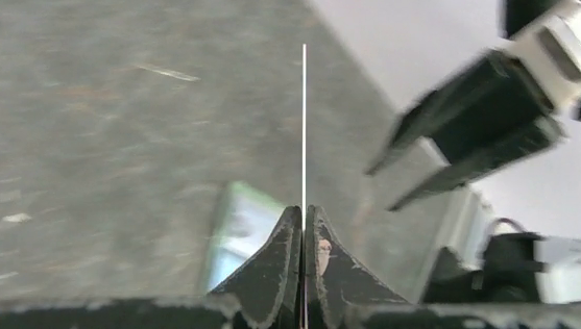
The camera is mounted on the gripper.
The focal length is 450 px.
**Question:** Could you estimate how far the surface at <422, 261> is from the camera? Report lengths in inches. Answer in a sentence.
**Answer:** Relative to the camera, the surface at <422, 261> sits at a depth of 25 in.

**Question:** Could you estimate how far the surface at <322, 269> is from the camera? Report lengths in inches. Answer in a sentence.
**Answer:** Relative to the camera, the surface at <322, 269> sits at a depth of 4 in.

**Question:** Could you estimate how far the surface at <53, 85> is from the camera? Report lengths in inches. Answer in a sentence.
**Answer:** Relative to the camera, the surface at <53, 85> sits at a depth of 16 in.

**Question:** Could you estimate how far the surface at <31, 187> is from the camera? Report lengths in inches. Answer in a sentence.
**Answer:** Relative to the camera, the surface at <31, 187> sits at a depth of 14 in.

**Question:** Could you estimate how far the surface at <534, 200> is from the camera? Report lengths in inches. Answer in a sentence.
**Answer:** Relative to the camera, the surface at <534, 200> sits at a depth of 31 in.

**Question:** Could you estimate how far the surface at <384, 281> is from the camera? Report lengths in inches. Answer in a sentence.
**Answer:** Relative to the camera, the surface at <384, 281> sits at a depth of 22 in.

